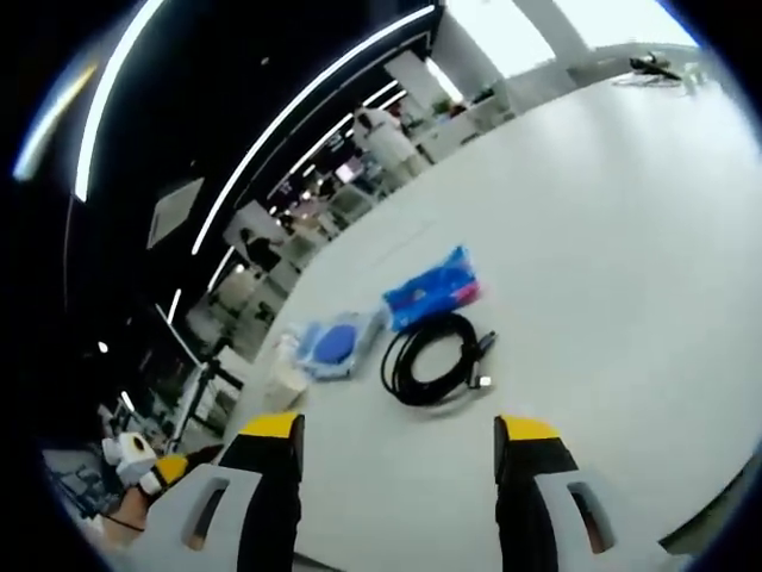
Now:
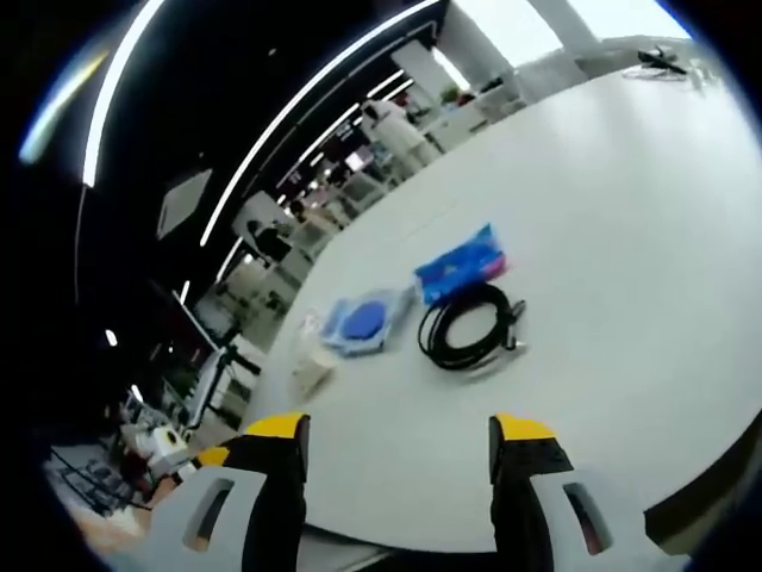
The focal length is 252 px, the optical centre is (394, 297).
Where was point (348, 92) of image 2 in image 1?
[339, 104]
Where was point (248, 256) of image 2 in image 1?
[239, 266]
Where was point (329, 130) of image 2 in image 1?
[320, 142]
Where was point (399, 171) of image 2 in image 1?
[388, 182]
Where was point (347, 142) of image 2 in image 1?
[337, 153]
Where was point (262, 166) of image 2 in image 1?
[254, 176]
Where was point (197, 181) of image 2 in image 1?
[188, 190]
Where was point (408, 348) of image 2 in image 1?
[375, 377]
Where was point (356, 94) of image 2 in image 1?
[349, 105]
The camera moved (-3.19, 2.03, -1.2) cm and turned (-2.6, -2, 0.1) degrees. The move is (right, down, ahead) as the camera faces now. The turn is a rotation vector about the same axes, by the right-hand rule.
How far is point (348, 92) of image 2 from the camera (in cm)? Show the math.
Match in image 1: (339, 104)
Lens distortion: too large to triangulate
Estimated depth: about 408.2 cm
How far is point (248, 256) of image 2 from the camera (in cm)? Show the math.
Match in image 1: (239, 266)
Lens distortion: too large to triangulate
Estimated depth: about 466.3 cm
